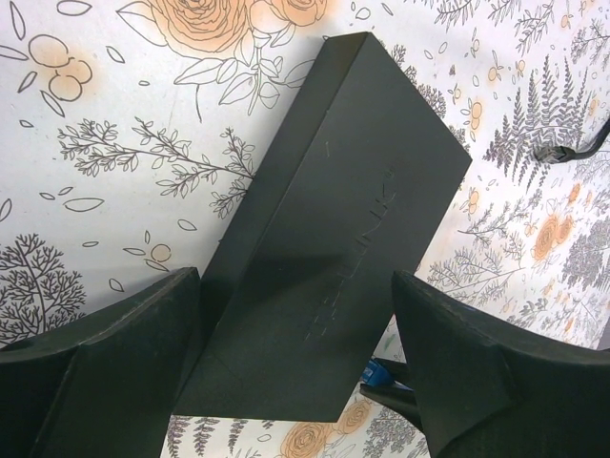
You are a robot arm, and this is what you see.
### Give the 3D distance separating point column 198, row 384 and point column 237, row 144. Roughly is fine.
About 4 in.

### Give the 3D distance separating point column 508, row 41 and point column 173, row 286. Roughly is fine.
About 10 in.

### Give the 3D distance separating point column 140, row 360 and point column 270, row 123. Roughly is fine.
About 4 in.

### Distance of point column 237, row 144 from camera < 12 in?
Yes.

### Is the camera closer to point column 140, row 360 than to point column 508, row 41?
Yes.

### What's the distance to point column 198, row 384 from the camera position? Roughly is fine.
About 5 in.

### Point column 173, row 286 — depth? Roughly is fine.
About 5 in.

